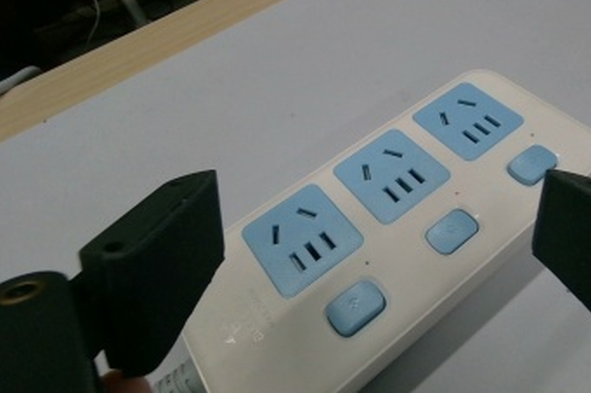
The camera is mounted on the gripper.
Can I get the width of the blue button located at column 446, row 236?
approximately 0.010 m
